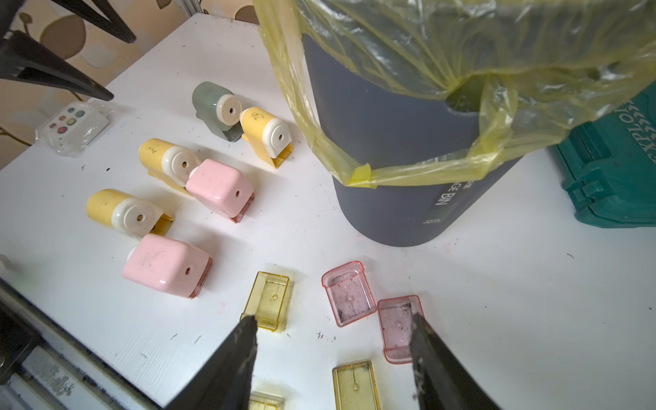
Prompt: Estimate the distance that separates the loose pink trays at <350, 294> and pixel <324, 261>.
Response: About 5.5 centimetres.

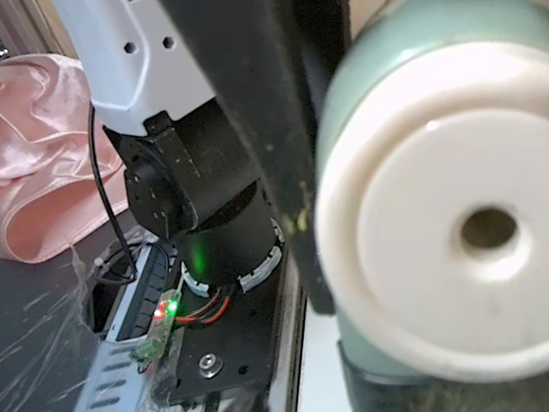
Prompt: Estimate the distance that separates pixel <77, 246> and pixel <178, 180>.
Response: About 20.7 centimetres.

